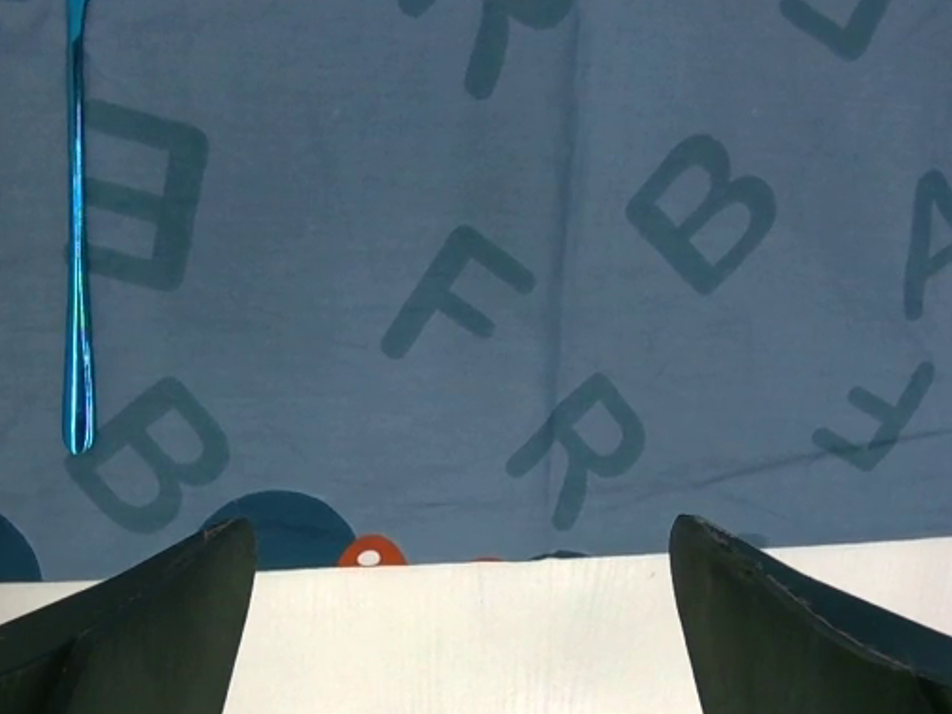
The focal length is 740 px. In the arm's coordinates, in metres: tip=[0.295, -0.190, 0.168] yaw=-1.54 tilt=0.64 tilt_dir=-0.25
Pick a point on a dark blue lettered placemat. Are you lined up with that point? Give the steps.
Dark blue lettered placemat: at (472, 271)
Where the gripper would land if lowered vertically: (388, 397)
Offset right in the picture: about 0.033 m
Offset up in the picture: about 0.048 m
Picture right, in the arm's axes = (cos(yaw), sin(yaw)) = (cos(-1.54), sin(-1.54)) = (0.031, -1.000)
Picture up, in the arm's axes = (-sin(yaw), cos(yaw)) = (1.000, 0.031)
Move = offset right * picture right + offset up * picture up = 0.033 * (0.031, -1.000) + 0.048 * (1.000, 0.031) = (0.049, -0.032) m
Goal = tip + move = (0.295, -0.190) + (0.049, -0.032) = (0.344, -0.222) m
Length of the move = sqrt(0.049^2 + (-0.032)^2) = 0.059 m
Lined up (within 0.02 m)? 0.059 >= 0.02, so no
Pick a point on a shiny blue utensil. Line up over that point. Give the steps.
Shiny blue utensil: at (79, 344)
Where the gripper would land if lowered vertically: (388, 397)
Offset right in the picture: about -0.111 m
Offset up in the picture: about 0.024 m
Picture right, in the arm's axes = (cos(yaw), sin(yaw)) = (cos(-1.54), sin(-1.54)) = (0.031, -1.000)
Picture up, in the arm's axes = (-sin(yaw), cos(yaw)) = (1.000, 0.031)
Move = offset right * picture right + offset up * picture up = -0.111 * (0.031, -1.000) + 0.024 * (1.000, 0.031) = (0.021, 0.112) m
Goal = tip + move = (0.295, -0.190) + (0.021, 0.112) = (0.316, -0.078) m
Length of the move = sqrt(0.021^2 + 0.112^2) = 0.114 m
Already lined up (within 0.02 m)? 0.114 >= 0.02, so no
